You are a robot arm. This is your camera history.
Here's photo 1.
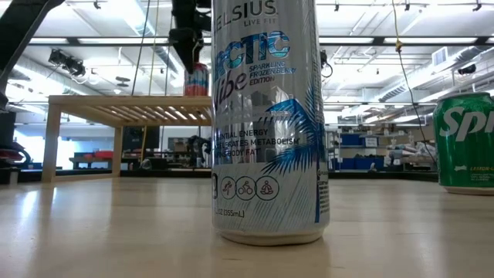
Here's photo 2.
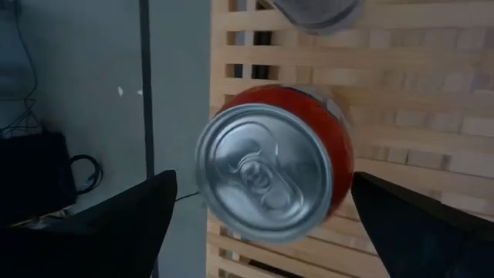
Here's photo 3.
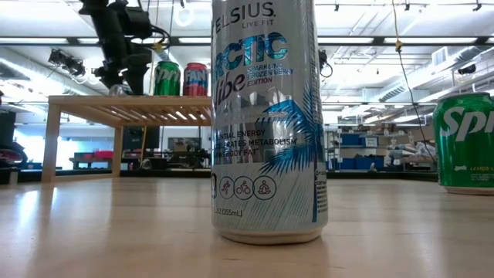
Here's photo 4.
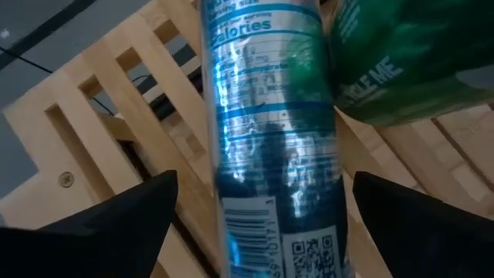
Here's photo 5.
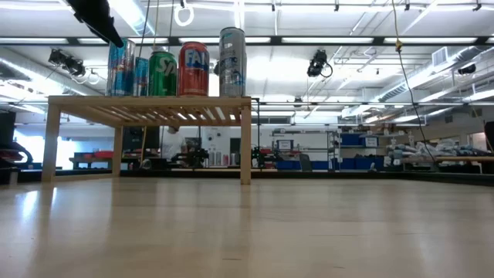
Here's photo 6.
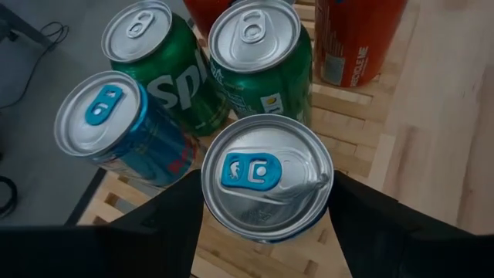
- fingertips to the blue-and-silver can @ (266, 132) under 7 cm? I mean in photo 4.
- Yep.
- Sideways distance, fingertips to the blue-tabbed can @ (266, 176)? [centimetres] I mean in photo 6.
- Centering the tool tip on the blue-tabbed can @ (266, 176) calls for a sideways translation of 0.3 cm to the left.
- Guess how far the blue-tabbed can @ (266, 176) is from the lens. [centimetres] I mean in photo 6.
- Looking through the camera, the blue-tabbed can @ (266, 176) is about 9.3 cm away.
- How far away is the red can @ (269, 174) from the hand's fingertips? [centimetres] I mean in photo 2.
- Distance from the fingertips to the red can @ (269, 174): 2.1 cm.
